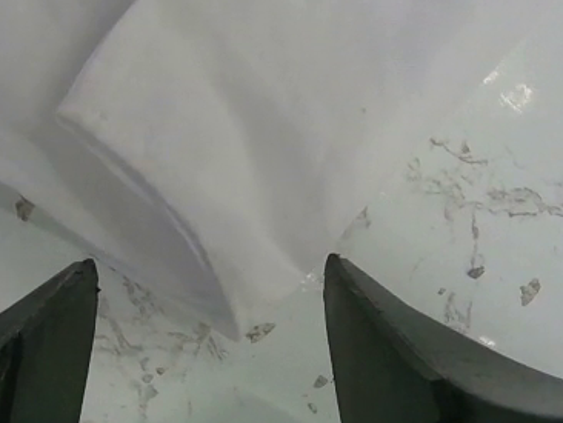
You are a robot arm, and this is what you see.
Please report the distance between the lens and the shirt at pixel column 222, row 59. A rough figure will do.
~0.17 m
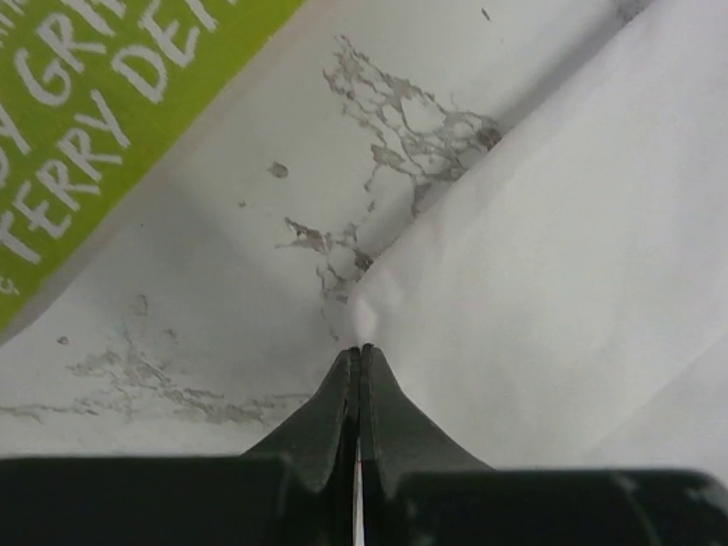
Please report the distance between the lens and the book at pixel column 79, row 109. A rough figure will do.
~0.10 m
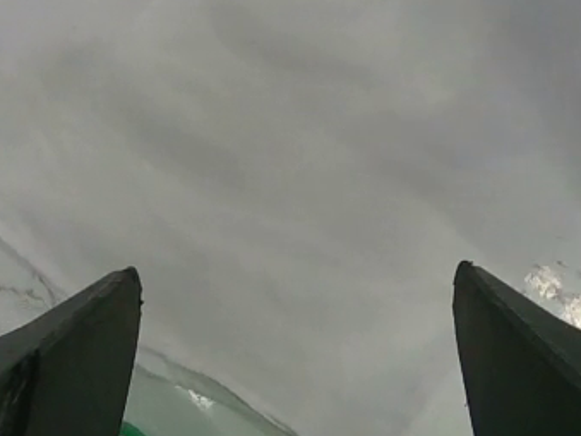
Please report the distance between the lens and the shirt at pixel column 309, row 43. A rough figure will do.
~0.34 m
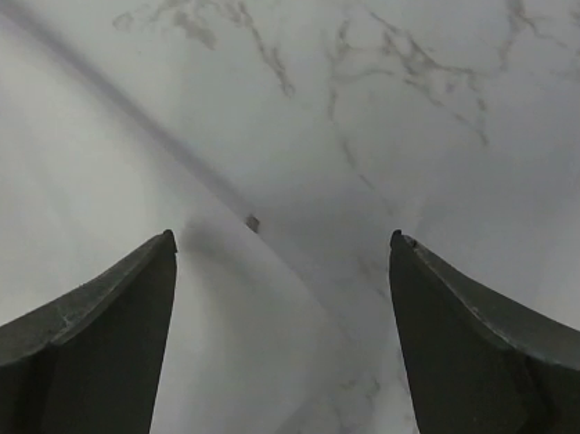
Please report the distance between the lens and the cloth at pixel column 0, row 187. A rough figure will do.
~0.18 m
